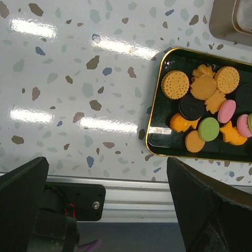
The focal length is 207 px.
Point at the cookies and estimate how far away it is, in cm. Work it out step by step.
Location: (209, 109)
Endpoints: (208, 110), (221, 92)
Span in the image = √((221 − 208)² + (110 − 92)²) = 22 px
Physical span ≈ 3.8 cm
Depth = focal length × physical span ÷ span in the image = 207 × 3.8 ÷ 22 = 35.8 cm
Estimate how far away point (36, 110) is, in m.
0.321
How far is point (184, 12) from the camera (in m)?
0.333
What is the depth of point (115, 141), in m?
0.362
